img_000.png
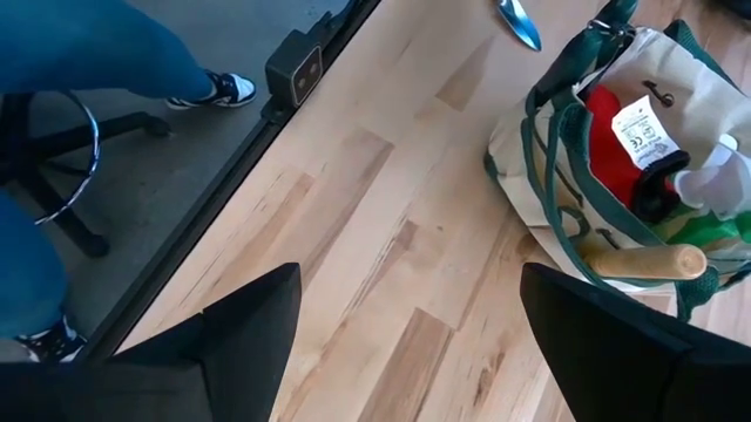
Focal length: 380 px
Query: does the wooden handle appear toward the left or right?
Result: Right
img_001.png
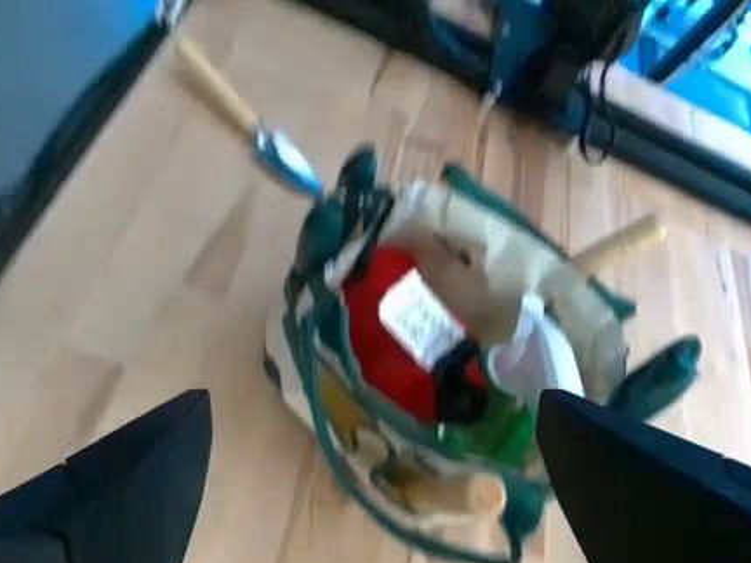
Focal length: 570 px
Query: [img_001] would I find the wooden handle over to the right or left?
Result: Left
